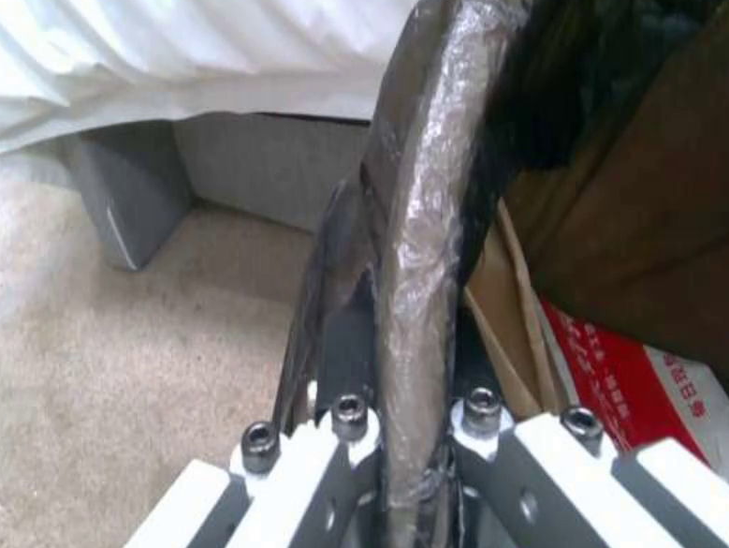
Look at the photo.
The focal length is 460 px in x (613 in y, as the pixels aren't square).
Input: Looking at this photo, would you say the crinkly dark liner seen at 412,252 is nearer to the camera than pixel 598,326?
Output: Yep
